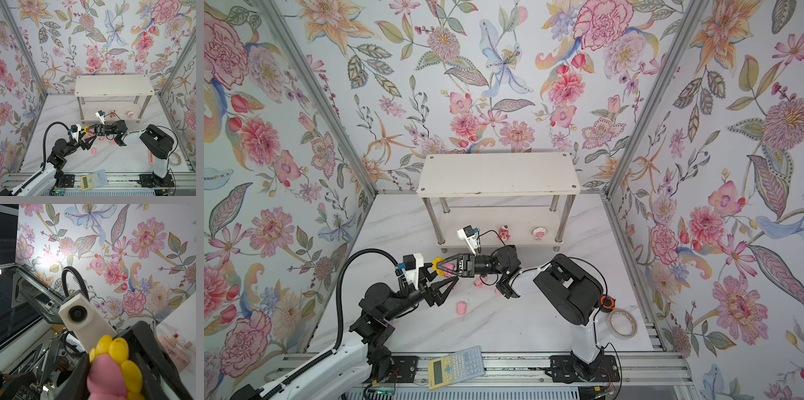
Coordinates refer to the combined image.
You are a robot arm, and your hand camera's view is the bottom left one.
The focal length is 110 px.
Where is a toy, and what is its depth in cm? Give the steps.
Location: (110, 373)
Edge pixels: (90, 367), (138, 367)
Apparent size = 138 - 90 = 48 px
Actual size ≈ 3.3 cm
Depth = focal length × actual size / apparent size = 110 × 3.3 / 48 = 7.6 cm
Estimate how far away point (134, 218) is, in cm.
46.5
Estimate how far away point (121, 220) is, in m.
0.480
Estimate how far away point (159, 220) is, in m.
0.444
